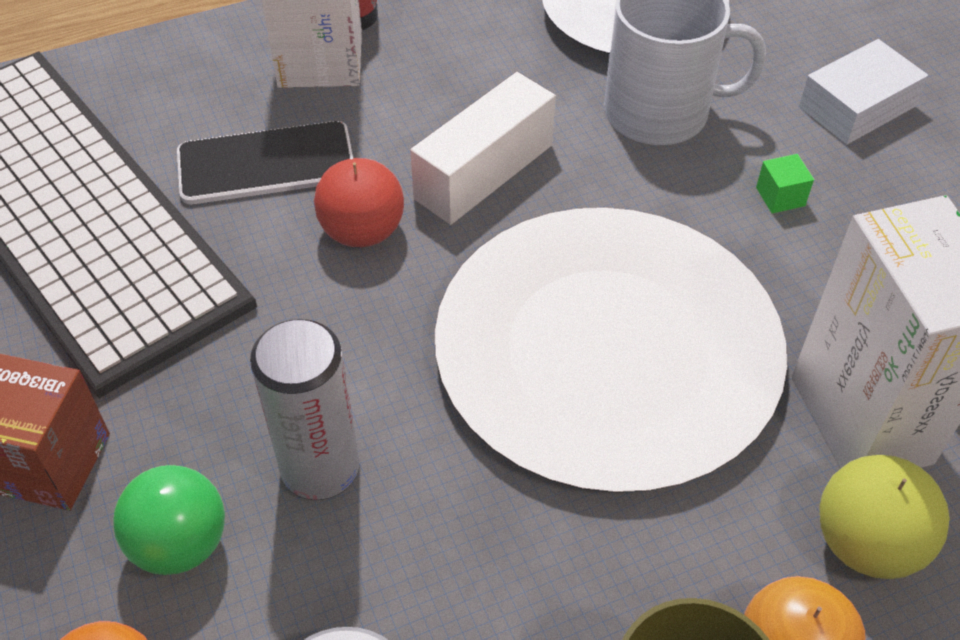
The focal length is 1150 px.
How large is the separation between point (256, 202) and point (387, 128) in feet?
0.434

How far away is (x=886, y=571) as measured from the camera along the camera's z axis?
687 mm

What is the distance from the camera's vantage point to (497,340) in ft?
2.714

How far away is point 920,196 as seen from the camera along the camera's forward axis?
923 millimetres

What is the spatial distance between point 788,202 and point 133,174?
0.520 m

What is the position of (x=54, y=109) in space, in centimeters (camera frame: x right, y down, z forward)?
(-35.7, -17.6, 96.2)

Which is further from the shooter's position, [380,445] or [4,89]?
[4,89]

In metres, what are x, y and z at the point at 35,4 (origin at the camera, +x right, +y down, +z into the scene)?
(-0.839, -0.596, 2.166)

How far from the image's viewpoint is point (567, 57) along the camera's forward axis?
1.027m

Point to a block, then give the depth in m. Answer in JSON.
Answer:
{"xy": [862, 91], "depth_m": 0.948}

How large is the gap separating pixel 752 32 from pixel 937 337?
0.366m

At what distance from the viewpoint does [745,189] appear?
36.54 inches

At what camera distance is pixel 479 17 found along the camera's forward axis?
106.1cm

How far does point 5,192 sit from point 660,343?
52.2 cm

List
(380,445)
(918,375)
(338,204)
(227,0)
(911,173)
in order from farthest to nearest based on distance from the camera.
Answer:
1. (227,0)
2. (911,173)
3. (338,204)
4. (380,445)
5. (918,375)

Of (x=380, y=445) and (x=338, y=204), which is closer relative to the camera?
(x=380, y=445)

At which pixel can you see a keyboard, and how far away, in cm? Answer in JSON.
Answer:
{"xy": [99, 237], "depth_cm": 87.6}

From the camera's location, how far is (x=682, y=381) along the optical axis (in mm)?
809

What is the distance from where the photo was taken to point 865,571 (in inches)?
27.40
